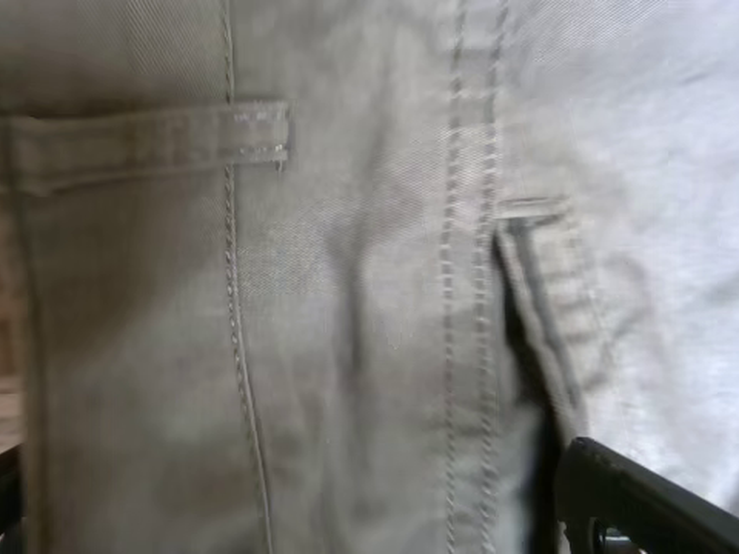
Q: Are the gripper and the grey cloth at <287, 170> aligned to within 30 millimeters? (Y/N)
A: N
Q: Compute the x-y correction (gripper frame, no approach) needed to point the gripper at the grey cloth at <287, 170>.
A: left by 8 millimeters, up by 45 millimeters
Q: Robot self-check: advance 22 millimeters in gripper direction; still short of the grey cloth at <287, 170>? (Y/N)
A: Y
